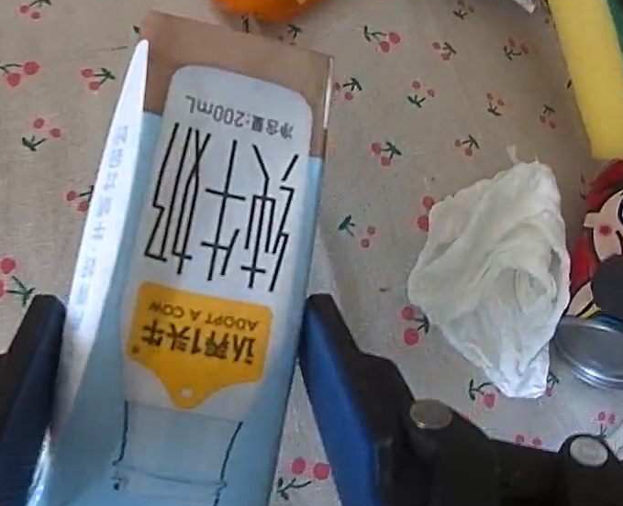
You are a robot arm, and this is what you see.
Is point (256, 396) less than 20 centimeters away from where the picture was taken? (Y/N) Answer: Y.
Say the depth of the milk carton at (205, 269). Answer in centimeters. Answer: Approximately 11.0 centimeters.
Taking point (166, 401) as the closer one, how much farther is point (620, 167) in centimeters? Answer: Approximately 11.0 centimeters.
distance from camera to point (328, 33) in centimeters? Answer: Somewhere near 22.4 centimeters.
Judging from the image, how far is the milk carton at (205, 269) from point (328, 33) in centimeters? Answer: About 15.1 centimeters, straight-line.
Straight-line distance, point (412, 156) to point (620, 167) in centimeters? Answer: Somewhere around 9.2 centimeters.
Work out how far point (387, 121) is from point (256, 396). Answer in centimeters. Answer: My estimate is 14.5 centimeters.
